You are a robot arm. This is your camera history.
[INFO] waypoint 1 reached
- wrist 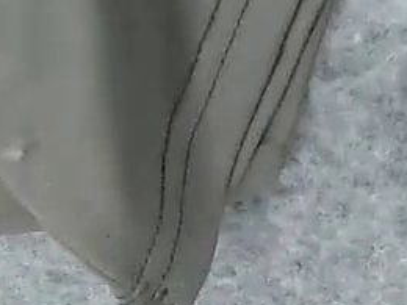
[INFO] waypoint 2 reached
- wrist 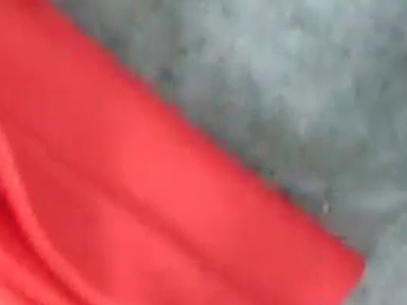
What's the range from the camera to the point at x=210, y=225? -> 14.4 cm.
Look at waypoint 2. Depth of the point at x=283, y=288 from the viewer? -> 14.6 cm.
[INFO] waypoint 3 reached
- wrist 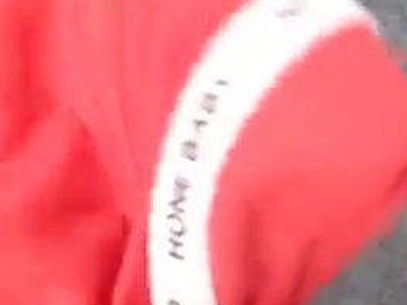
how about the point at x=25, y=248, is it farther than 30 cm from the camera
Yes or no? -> No.
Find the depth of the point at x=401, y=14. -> 11.9 cm.
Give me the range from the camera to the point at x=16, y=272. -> 12.9 cm.
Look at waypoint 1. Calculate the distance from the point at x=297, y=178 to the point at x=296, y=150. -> 0.8 cm.
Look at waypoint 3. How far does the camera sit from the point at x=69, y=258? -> 12.9 cm.
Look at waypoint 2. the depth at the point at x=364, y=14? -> 13.8 cm.
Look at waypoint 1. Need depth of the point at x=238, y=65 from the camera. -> 17.6 cm.
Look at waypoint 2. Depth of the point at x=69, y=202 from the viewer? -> 14.0 cm.
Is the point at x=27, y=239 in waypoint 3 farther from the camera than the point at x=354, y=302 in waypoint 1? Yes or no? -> No.
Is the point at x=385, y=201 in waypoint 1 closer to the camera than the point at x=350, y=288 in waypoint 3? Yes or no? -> No.
